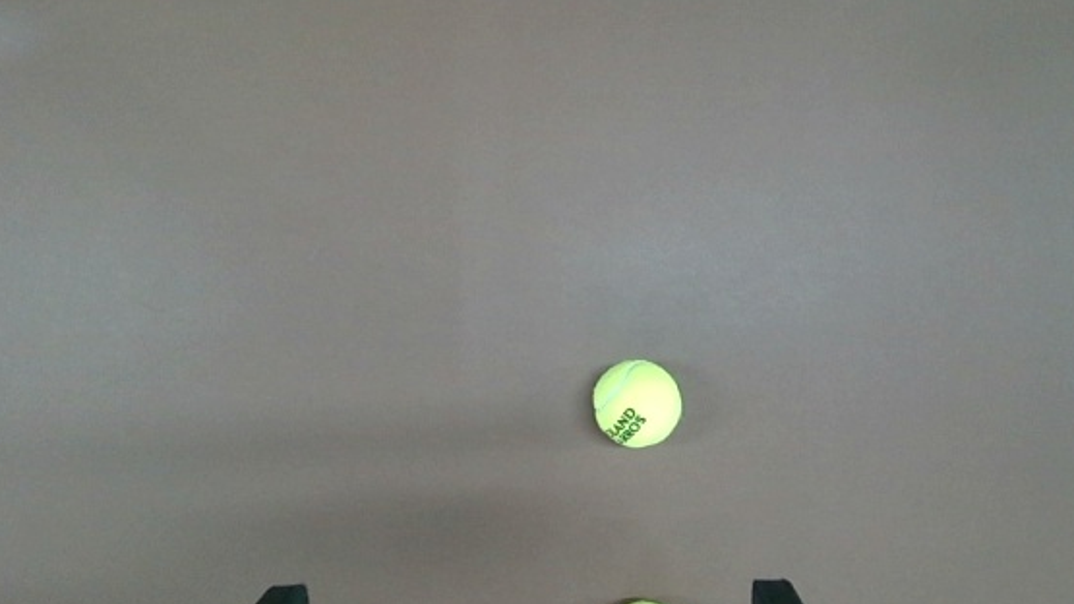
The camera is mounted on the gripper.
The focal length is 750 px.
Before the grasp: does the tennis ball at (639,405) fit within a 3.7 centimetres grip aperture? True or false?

False.

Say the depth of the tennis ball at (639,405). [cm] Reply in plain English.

Relative to the camera, the tennis ball at (639,405) sits at a depth of 56.0 centimetres.

